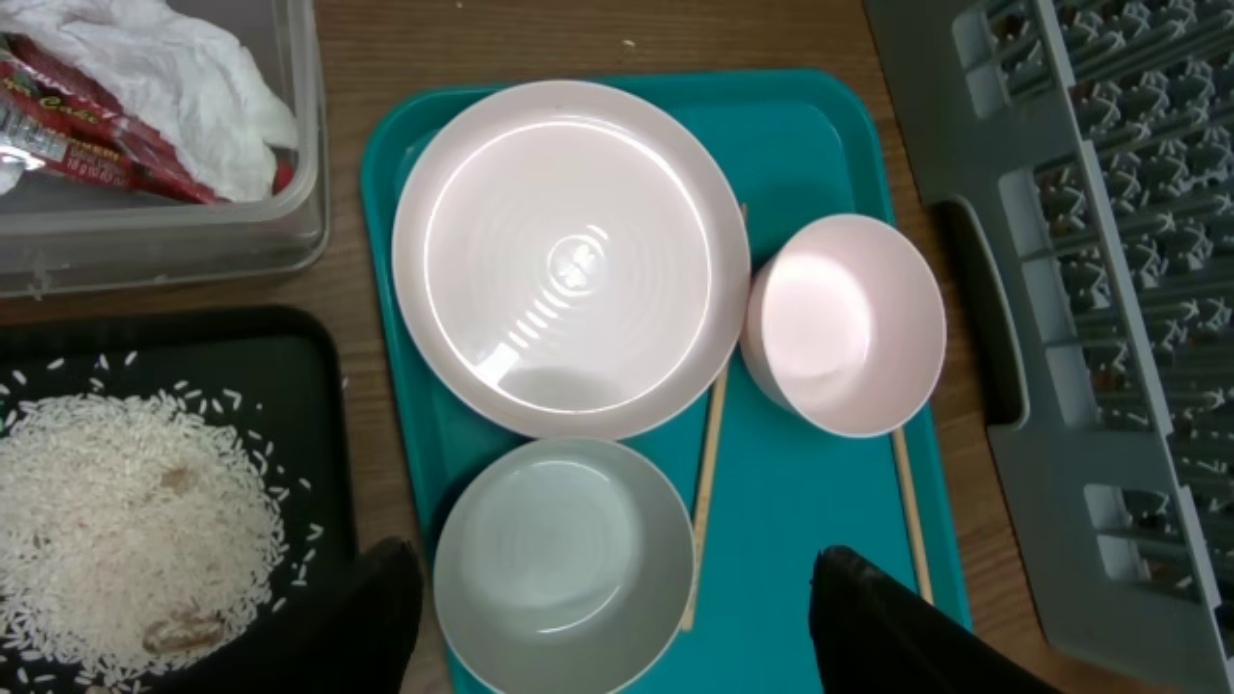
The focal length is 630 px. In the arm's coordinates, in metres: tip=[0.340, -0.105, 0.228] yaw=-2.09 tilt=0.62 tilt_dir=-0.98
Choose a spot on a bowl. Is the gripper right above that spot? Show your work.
Bowl: at (845, 320)
Spot straight below the gripper: (476, 453)
Error right in the image ~ 0.215 m
Error up in the image ~ 0.078 m
Image right, in the arm's axes = (cos(yaw), sin(yaw)) = (cos(-2.09), sin(-2.09)) = (-0.496, -0.868)
Image up, in the arm's axes = (-sin(yaw), cos(yaw)) = (0.868, -0.496)
Move = error right * image right + error up * image up = 0.215 * (-0.496, -0.868) + 0.078 * (0.868, -0.496) = (-0.039, -0.225) m
Target = tip + move = (0.340, -0.105) + (-0.039, -0.225) = (0.301, -0.330) m
Distance to move = sqrt((-0.039)**2 + (-0.225)**2) = 0.228 m
Lined up (within 0.02 m)? 0.228 >= 0.02, so no
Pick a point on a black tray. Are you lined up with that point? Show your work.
Black tray: at (259, 353)
Spot straight below the gripper: (476, 453)
Error right in the image ~ -0.100 m
Error up in the image ~ 0.046 m
Image right, in the arm's axes = (cos(yaw), sin(yaw)) = (cos(-2.09), sin(-2.09)) = (-0.496, -0.868)
Image up, in the arm's axes = (-sin(yaw), cos(yaw)) = (0.868, -0.496)
Move = error right * image right + error up * image up = -0.100 * (-0.496, -0.868) + 0.046 * (0.868, -0.496) = (0.090, 0.064) m
Target = tip + move = (0.340, -0.105) + (0.090, 0.064) = (0.430, -0.041) m
Distance to move = sqrt(0.090**2 + 0.064**2) = 0.110 m
Lined up (within 0.02 m)? 0.110 >= 0.02, so no
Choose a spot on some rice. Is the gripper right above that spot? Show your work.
Rice: at (139, 513)
Spot straight below the gripper: (476, 453)
Error right in the image ~ -0.142 m
Error up in the image ~ -0.024 m
Image right, in the arm's axes = (cos(yaw), sin(yaw)) = (cos(-2.09), sin(-2.09)) = (-0.496, -0.868)
Image up, in the arm's axes = (-sin(yaw), cos(yaw)) = (0.868, -0.496)
Move = error right * image right + error up * image up = -0.142 * (-0.496, -0.868) + (-0.024) * (0.868, -0.496) = (0.050, 0.135) m
Target = tip + move = (0.340, -0.105) + (0.050, 0.135) = (0.390, 0.030) m
Distance to move = sqrt(0.050**2 + 0.135**2) = 0.144 m
Lined up (within 0.02 m)? 0.144 >= 0.02, so no
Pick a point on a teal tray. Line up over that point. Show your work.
Teal tray: at (806, 490)
Spot straight below the gripper: (476, 453)
Error right in the image ~ 0.193 m
Error up in the image ~ -0.024 m
Image right, in the arm's axes = (cos(yaw), sin(yaw)) = (cos(-2.09), sin(-2.09)) = (-0.496, -0.868)
Image up, in the arm's axes = (-sin(yaw), cos(yaw)) = (0.868, -0.496)
Move = error right * image right + error up * image up = 0.193 * (-0.496, -0.868) + (-0.024) * (0.868, -0.496) = (-0.117, -0.156) m
Target = tip + move = (0.340, -0.105) + (-0.117, -0.156) = (0.223, -0.261) m
Distance to move = sqrt((-0.117)**2 + (-0.156)**2) = 0.195 m
Lined up already (within 0.02 m)? 0.195 >= 0.02, so no
